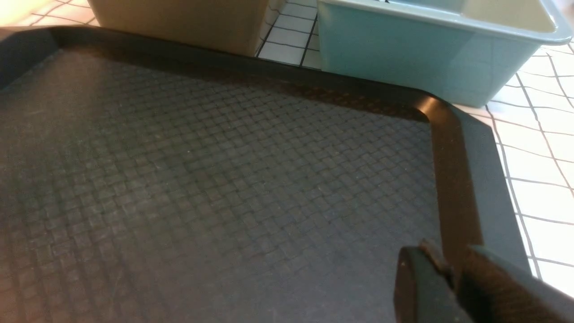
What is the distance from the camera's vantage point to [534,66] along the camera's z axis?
442 millimetres

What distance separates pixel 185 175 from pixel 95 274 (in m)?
0.084

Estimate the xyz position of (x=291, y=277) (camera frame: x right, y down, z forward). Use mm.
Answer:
(3, 62, 227)

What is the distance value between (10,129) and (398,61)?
31.2cm

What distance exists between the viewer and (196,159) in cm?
28.6

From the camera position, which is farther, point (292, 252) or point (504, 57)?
point (504, 57)

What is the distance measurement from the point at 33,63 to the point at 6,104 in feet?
0.184

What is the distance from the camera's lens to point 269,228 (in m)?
0.249

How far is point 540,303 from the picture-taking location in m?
0.089

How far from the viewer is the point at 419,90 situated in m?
0.368

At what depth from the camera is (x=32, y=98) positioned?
1.039 feet

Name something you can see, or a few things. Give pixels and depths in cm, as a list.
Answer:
- olive-grey box [179,22]: 37.0 cm
- tray [202,179]: 27.2 cm
- blue box [403,54]: 35.6 cm

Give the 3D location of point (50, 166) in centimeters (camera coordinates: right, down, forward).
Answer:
(-15.5, 0.0, 26.7)

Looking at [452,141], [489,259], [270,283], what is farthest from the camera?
[452,141]

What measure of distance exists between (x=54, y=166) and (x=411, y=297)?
25.0 cm

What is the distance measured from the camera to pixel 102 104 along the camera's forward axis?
0.320 metres

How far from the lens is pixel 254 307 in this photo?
0.696ft

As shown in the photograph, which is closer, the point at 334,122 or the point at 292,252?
the point at 292,252
